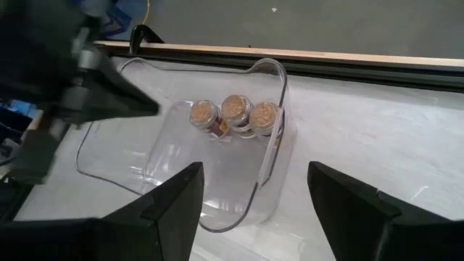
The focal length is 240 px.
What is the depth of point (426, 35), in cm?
115.6
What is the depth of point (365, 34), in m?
1.292
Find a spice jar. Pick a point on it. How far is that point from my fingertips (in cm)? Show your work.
Where the fingertips would meet: pixel (259, 171), depth ≈ 10.9 cm
Spice jar: pixel (237, 106), depth ≈ 28.4 cm
Forward = object depth - fingertip depth = 28.4 - 10.9 = 17.5 cm
Right of the fingertips ≈ -1.0 cm
Down from the fingertips ≈ -4.9 cm
Total distance = sqrt(forward^2 + right^2 + down^2) = sqrt(17.5^2 + (-1.0)^2 + (-4.9)^2) = 18.2 cm
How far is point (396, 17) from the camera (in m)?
1.256
